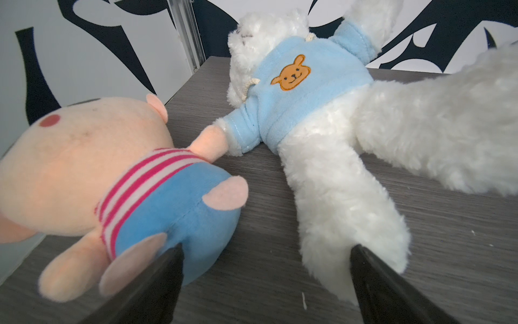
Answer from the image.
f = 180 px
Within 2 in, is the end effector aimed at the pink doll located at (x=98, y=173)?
no
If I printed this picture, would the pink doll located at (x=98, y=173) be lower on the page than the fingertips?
No.
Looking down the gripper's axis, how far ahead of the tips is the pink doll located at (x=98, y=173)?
Around 1.4 in forward.
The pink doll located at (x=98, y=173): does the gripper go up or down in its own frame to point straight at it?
Move up.
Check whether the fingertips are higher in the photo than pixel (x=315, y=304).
Yes.
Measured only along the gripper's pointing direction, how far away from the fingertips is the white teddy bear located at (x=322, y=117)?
3.6 in forward.
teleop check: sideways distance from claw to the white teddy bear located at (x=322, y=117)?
Maybe 2.0 in to the right.
